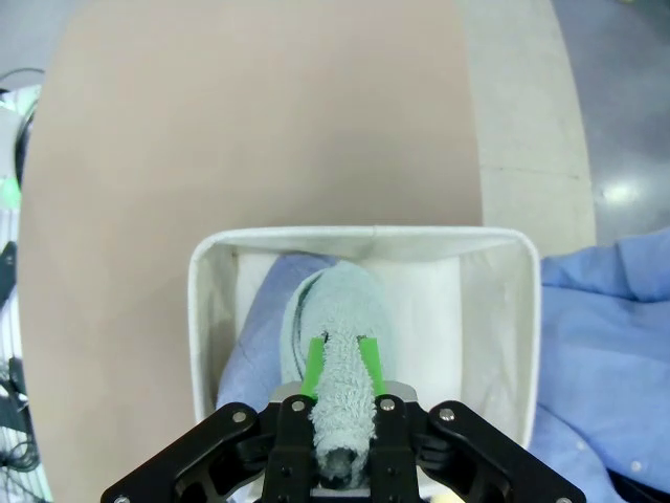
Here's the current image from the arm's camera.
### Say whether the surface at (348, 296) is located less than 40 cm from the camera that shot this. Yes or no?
yes

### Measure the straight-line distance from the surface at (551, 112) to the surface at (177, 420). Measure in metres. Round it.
1.75 m

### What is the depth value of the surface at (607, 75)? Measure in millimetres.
1498 mm

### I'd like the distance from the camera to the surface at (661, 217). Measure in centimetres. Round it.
152 cm

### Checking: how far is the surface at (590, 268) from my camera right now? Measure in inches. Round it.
18 in

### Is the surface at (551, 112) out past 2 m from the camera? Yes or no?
no

